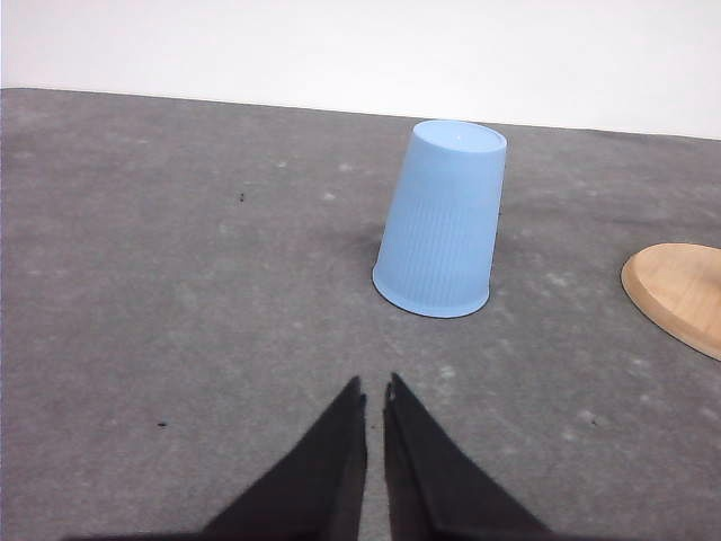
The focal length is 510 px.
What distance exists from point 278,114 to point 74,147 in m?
0.244

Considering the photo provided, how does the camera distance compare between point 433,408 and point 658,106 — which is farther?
point 658,106

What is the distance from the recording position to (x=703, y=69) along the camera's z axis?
70.9 cm

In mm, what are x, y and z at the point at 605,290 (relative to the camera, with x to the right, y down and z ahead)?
(173, 15, 387)

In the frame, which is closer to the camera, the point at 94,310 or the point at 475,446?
the point at 475,446

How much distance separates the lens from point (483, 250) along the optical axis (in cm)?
32.6

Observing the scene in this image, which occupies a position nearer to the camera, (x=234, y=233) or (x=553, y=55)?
(x=234, y=233)

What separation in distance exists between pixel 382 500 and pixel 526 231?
0.978ft

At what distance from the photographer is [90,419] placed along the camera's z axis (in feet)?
0.797

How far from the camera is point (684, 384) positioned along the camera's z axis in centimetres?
30.8

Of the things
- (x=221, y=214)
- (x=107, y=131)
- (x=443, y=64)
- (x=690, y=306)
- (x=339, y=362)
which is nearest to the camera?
(x=339, y=362)

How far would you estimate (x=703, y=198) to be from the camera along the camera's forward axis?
56.1cm

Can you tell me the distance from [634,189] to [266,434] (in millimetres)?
492

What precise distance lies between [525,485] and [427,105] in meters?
0.569

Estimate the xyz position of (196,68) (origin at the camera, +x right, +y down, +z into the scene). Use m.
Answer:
(-0.226, -0.256, 0.652)

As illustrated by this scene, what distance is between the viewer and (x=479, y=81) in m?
0.694

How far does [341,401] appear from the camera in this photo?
11.1 centimetres

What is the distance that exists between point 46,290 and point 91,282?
0.025m

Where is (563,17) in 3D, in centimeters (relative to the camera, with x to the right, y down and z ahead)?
(24.1, -32.3, 65.8)

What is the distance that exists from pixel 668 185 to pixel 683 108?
0.762ft

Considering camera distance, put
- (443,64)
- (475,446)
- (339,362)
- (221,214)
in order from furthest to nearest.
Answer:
(443,64), (221,214), (339,362), (475,446)

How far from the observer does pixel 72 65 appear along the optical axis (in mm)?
637

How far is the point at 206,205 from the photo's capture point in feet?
1.416
